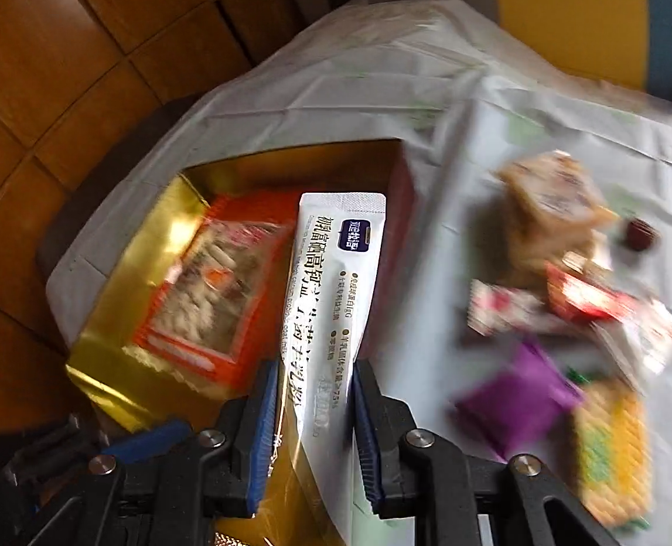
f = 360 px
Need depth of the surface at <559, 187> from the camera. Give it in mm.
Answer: About 207 millimetres.
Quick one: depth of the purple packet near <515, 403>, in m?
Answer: The depth is 0.166 metres.
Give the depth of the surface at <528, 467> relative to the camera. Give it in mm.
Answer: The camera is 67 millimetres from the surface at <528, 467>.
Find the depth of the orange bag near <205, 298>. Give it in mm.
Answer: 302 millimetres from the camera.
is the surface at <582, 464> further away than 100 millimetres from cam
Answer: yes
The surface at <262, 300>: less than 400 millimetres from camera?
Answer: yes
